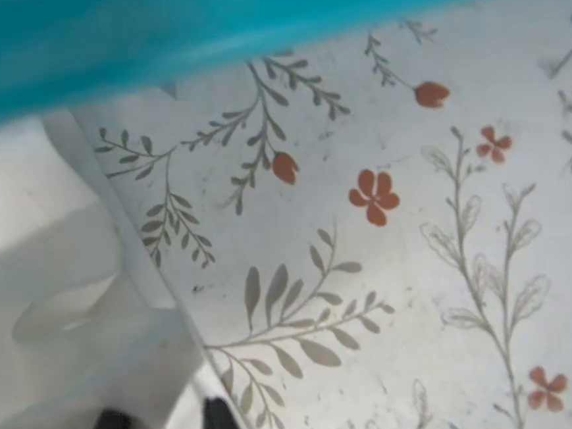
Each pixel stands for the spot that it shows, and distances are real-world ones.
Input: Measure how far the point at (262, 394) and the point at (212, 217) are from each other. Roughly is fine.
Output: 5 cm
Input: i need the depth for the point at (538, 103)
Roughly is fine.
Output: 18 cm
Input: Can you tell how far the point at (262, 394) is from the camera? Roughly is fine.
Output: 15 cm
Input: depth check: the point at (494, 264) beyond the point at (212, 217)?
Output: yes
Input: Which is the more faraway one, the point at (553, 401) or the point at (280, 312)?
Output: the point at (553, 401)
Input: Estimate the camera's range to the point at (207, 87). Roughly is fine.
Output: 14 cm
